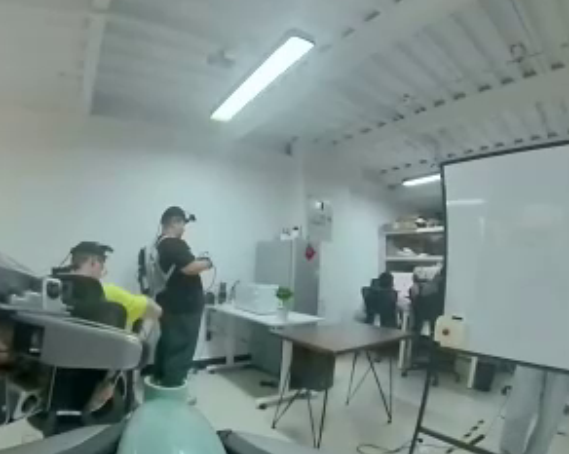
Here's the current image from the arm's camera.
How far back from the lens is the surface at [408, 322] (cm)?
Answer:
~512.3 cm
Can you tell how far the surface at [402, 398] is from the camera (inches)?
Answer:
~145.3 in
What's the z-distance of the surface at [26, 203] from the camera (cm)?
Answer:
~281.0 cm
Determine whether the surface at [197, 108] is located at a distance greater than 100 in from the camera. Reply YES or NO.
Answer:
YES
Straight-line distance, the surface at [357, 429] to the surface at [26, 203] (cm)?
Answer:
~476.7 cm
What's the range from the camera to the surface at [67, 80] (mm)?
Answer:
~3041 mm
